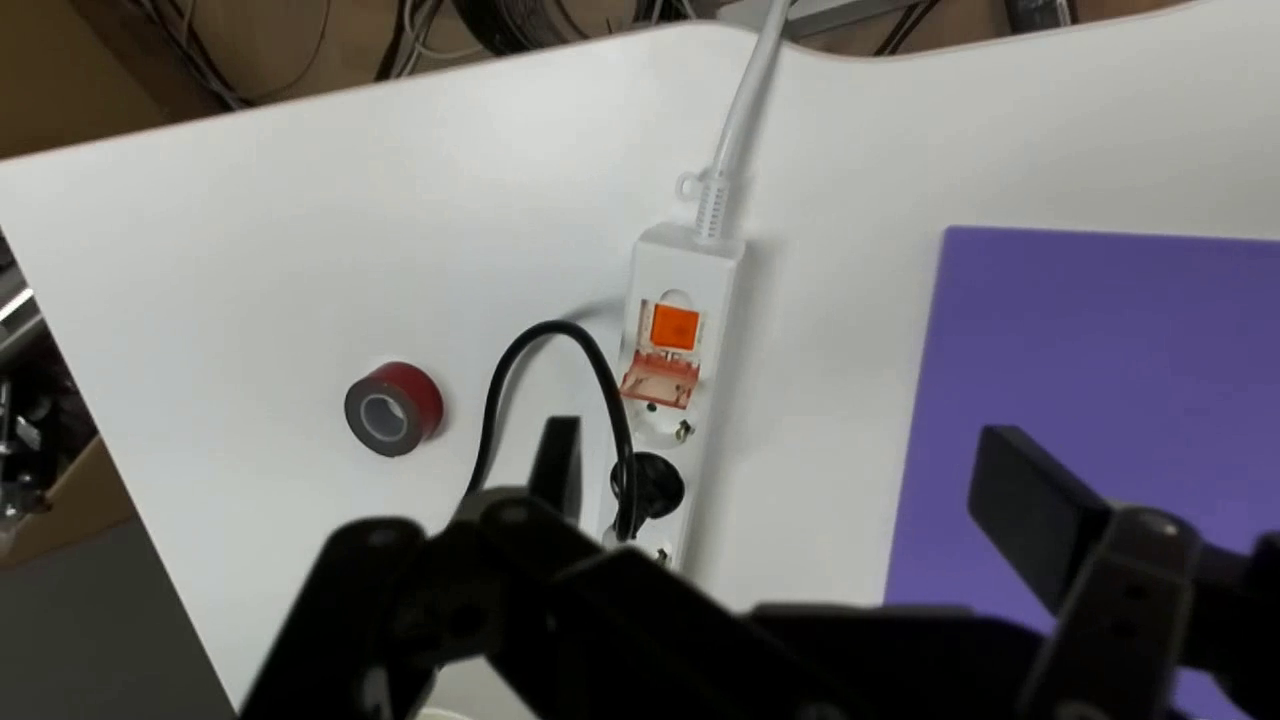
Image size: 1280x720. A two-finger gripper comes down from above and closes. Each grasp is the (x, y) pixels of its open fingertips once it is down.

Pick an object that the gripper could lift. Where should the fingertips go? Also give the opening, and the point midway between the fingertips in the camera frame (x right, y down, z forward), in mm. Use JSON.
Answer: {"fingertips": [[360, 356], [441, 449]], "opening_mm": 73, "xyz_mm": [-145, 23, 440]}

